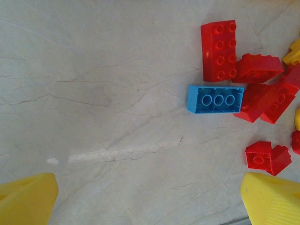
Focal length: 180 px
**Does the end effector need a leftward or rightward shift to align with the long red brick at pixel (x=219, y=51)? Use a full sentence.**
Relative to my fingers, the long red brick at pixel (x=219, y=51) is on my right.

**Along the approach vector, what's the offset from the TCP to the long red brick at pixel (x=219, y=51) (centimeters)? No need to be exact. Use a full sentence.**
The fingertips would draw level with the long red brick at pixel (x=219, y=51) after a forward move of 14 cm.

